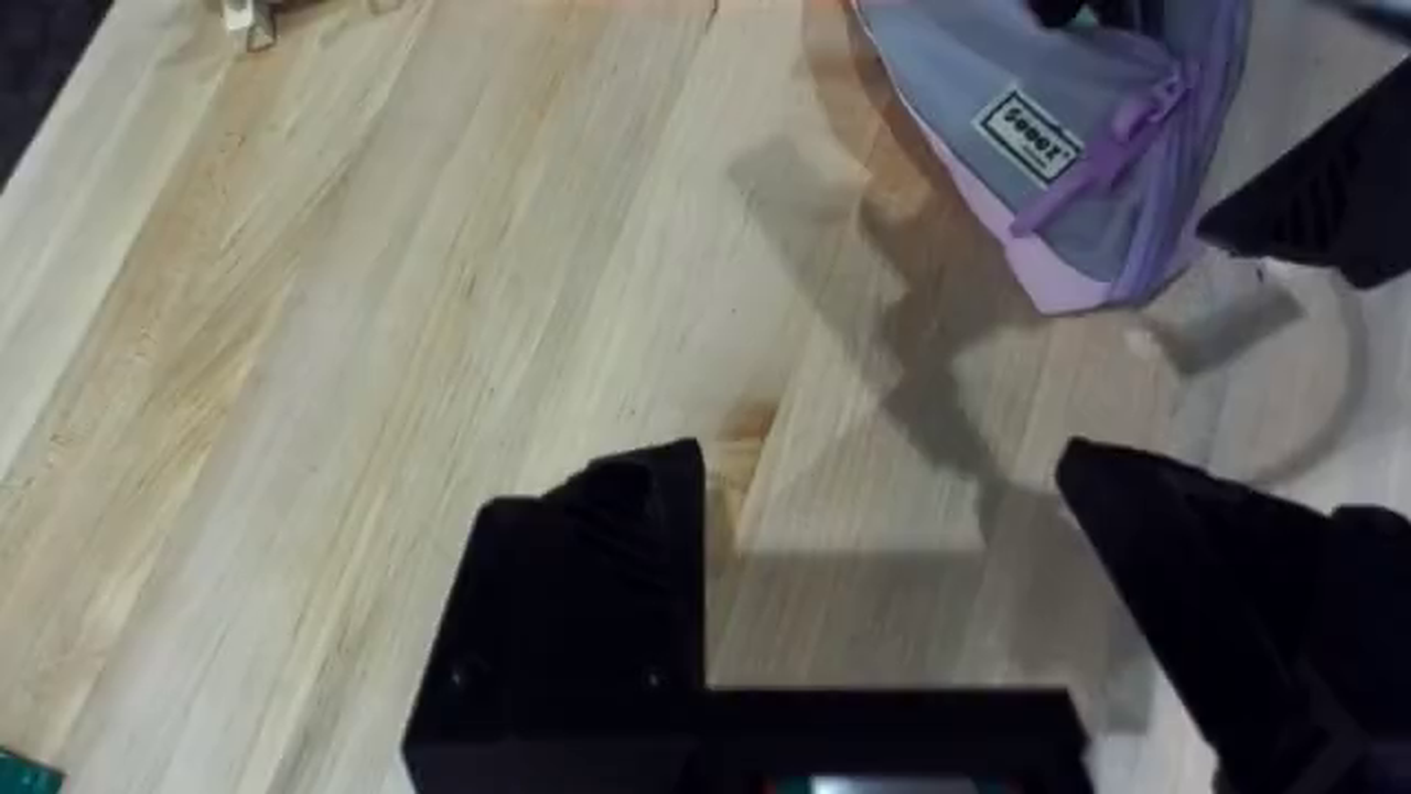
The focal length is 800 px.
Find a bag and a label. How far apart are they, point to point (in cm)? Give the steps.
Bag: pixel (1070, 117), depth: about 26.5 cm
Label: pixel (1030, 140), depth: about 27.7 cm
Gap across the image: about 0.9 cm
Depth gap = 27.7 - 26.5 = 1.2 cm
Distance = sqrt(gap across the image^2 + depth gap^2) = sqrt(0.9^2 + 1.2^2) = 1.5 cm
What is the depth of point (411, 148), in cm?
37.6
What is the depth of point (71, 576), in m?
0.34
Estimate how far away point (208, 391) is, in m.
0.36
